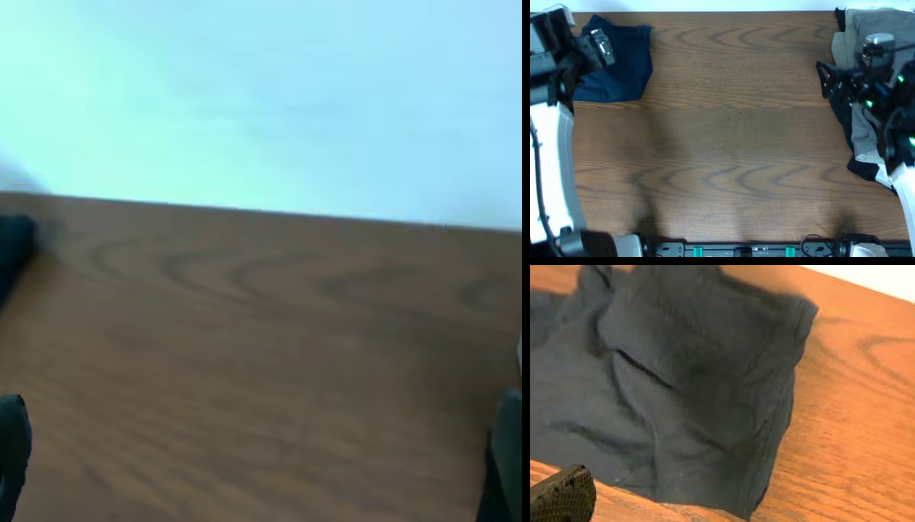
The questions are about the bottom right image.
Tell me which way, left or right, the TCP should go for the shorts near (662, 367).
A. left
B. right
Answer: A
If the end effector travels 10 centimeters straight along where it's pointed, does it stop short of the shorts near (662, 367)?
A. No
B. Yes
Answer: B
